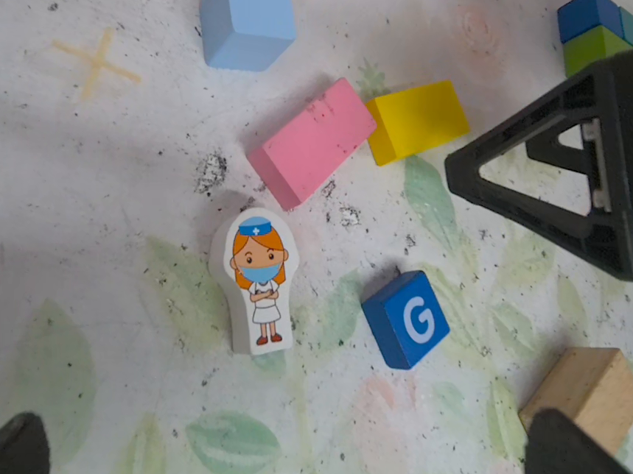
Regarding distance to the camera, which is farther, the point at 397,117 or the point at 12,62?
the point at 397,117

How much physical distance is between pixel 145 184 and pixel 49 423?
0.079 metres

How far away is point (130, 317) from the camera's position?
176mm

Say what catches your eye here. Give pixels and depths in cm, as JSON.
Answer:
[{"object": "dark blue cube", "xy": [589, 12], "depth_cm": 35.8}]

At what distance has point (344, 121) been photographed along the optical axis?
22.5cm

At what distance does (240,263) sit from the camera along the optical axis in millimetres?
185

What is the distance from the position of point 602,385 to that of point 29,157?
0.278 m

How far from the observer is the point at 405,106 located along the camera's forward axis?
0.248m

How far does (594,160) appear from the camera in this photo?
17.5cm

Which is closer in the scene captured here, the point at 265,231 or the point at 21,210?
the point at 21,210

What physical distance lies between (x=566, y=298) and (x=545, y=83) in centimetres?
14.1

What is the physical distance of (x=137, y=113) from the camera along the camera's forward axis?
0.614 feet

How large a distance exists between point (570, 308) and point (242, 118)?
0.752 ft

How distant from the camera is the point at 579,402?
0.260 meters

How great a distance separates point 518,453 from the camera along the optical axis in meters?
0.269

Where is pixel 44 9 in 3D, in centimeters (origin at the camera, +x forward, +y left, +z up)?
(17.3, 10.3, 8.0)

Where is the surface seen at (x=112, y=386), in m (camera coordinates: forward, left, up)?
(0.170, 0.068, -0.045)
